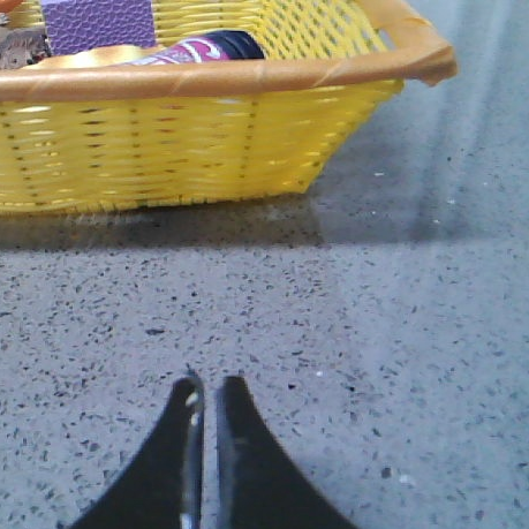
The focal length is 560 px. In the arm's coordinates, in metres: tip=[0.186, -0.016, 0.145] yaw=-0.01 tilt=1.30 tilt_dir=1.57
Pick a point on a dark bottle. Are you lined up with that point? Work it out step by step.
Dark bottle: pixel (205, 50)
Spot straight below the gripper: (215, 525)
Error right in the image ≈ 0.006 m
Error up in the image ≈ 0.175 m
Image right, in the arm's axes = (cos(yaw), sin(yaw)) = (cos(-0.01), sin(-0.01)) = (1.000, -0.010)
Image up, in the arm's axes = (-sin(yaw), cos(yaw)) = (0.010, 1.000)
Move = error right × image right + error up × image up = 0.006 × (1.000, -0.010) + 0.175 × (0.010, 1.000) = (0.008, 0.175) m
Goal = tip + move = (0.186, -0.016) + (0.008, 0.175) = (0.194, 0.159) m
Distance to move = √(0.008² + 0.175²) = 0.175 m
Lined up (within 0.02 m)? 0.175 ≥ 0.02, so no
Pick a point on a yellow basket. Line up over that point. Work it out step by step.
Yellow basket: pixel (116, 149)
Spot straight below the gripper: (215, 525)
Error right in the image ≈ -0.028 m
Error up in the image ≈ 0.111 m
Image right, in the arm's axes = (cos(yaw), sin(yaw)) = (cos(-0.01), sin(-0.01)) = (1.000, -0.010)
Image up, in the arm's axes = (-sin(yaw), cos(yaw)) = (0.010, 1.000)
Move = error right × image right + error up × image up = -0.028 × (1.000, -0.010) + 0.111 × (0.010, 1.000) = (-0.027, 0.111) m
Goal = tip + move = (0.186, -0.016) + (-0.027, 0.111) = (0.159, 0.095) m
Distance to move = √((-0.027)² + 0.111²) = 0.114 m
Already lined up (within 0.02 m)? 0.114 ≥ 0.02, so no
